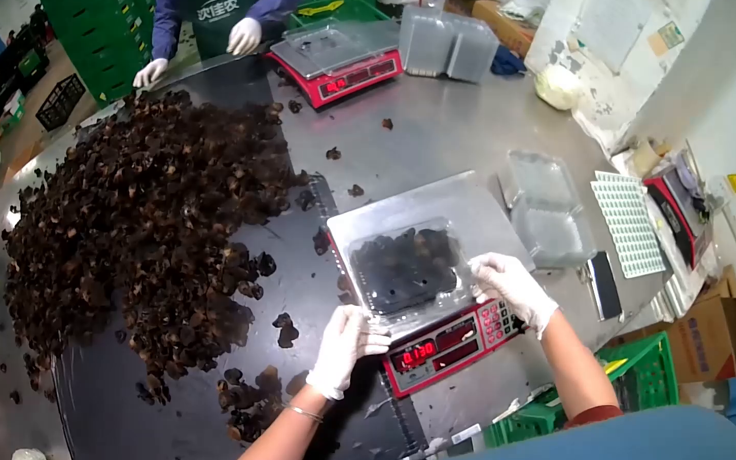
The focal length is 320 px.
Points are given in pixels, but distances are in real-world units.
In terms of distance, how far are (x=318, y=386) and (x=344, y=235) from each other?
231 millimetres

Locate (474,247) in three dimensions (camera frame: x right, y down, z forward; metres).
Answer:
(0.171, 0.026, 0.490)

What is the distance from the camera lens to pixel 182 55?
192.1 cm

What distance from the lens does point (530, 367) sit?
0.50m

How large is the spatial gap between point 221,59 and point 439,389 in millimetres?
1145

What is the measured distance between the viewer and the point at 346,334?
367 mm

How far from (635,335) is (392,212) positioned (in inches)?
50.39

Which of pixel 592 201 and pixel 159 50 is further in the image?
pixel 159 50

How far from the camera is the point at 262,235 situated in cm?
60.7

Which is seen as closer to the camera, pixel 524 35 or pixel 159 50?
pixel 159 50

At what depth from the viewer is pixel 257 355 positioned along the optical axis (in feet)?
1.61

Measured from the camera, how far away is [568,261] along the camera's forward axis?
1.769ft

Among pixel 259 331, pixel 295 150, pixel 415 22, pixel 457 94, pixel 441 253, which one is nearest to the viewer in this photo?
pixel 441 253

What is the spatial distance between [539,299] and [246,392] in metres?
0.47

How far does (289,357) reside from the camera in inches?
19.46

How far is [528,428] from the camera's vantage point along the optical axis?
1.382 feet

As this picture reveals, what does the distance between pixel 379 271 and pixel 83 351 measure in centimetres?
66.5

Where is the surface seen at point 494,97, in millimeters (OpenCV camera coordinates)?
(390, -417, 868)

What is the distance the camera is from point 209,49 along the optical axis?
0.84 metres

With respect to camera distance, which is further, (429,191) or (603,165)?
(603,165)

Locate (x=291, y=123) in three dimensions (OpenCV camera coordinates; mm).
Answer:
(-187, -263, 733)

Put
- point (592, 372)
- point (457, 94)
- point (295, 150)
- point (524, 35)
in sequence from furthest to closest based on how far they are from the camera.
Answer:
point (524, 35) → point (457, 94) → point (295, 150) → point (592, 372)

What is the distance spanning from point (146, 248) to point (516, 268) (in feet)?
2.13
